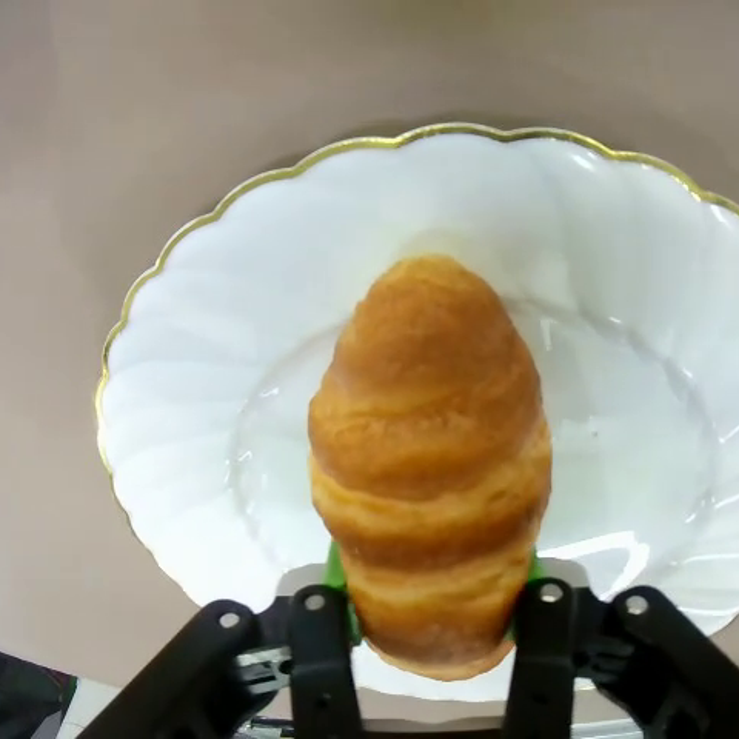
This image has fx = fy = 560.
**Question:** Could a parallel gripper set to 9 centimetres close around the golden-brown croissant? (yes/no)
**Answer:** Yes

